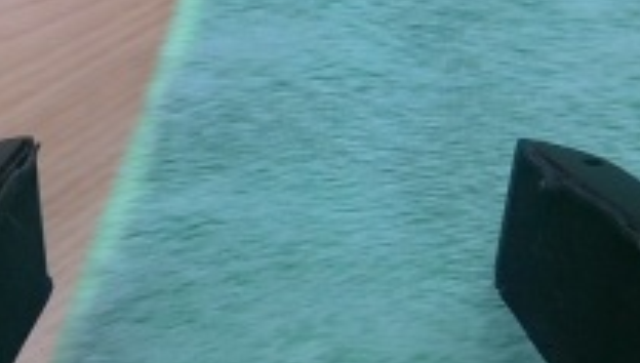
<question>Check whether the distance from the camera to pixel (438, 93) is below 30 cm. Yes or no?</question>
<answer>Yes</answer>
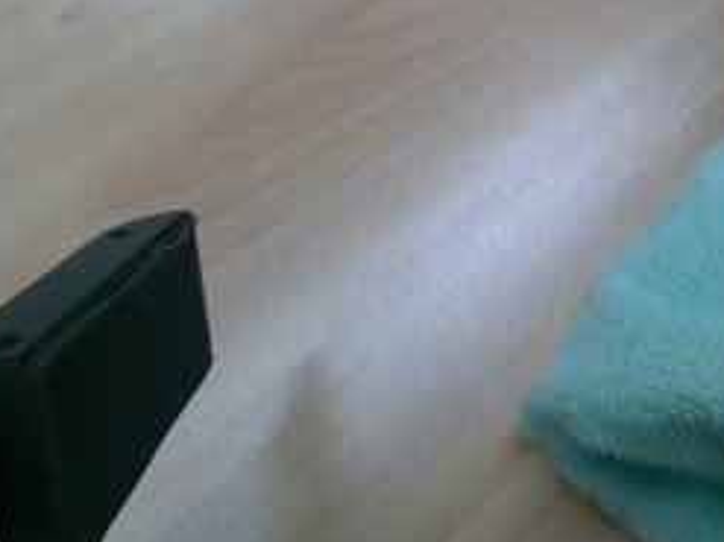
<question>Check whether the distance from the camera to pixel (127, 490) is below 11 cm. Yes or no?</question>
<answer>Yes</answer>
